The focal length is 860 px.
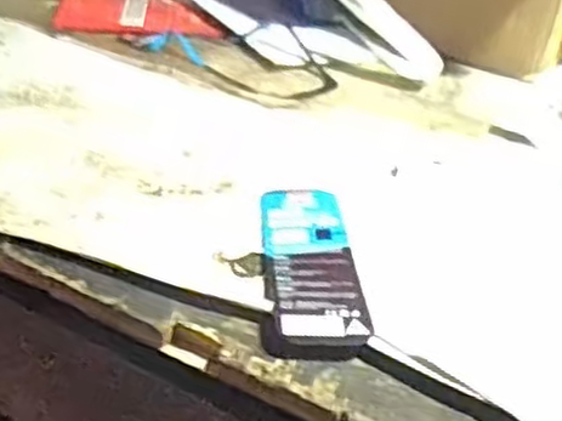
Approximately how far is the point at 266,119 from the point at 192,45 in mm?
135

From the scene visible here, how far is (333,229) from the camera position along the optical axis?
0.599 metres

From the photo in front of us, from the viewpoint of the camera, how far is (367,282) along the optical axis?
548 millimetres

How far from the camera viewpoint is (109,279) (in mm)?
547

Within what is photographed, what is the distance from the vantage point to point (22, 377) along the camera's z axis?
0.674 meters

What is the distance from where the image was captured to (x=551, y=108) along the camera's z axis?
78.3cm

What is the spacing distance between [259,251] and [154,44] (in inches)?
13.39

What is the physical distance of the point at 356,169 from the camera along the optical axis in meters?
0.682

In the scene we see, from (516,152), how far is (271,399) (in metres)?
0.349

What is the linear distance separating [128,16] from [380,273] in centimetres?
49.6

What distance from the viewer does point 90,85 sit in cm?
78.3

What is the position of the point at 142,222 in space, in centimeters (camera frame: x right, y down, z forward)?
(-9.6, 0.8, 59.8)

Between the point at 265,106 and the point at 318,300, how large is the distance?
0.296 m

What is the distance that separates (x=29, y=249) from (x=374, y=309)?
22.8 centimetres

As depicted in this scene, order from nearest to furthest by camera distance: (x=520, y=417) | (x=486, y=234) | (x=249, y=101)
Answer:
1. (x=520, y=417)
2. (x=486, y=234)
3. (x=249, y=101)

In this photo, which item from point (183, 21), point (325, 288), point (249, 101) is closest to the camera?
point (325, 288)

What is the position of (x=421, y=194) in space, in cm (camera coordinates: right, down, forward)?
(10.6, -1.2, 65.5)

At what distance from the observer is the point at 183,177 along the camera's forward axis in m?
0.654

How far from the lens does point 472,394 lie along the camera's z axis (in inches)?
18.62

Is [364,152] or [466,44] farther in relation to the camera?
[466,44]

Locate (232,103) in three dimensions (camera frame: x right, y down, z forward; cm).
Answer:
(-4.3, -9.5, 77.5)

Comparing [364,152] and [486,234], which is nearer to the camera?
[486,234]

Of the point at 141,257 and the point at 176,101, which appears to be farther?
the point at 176,101
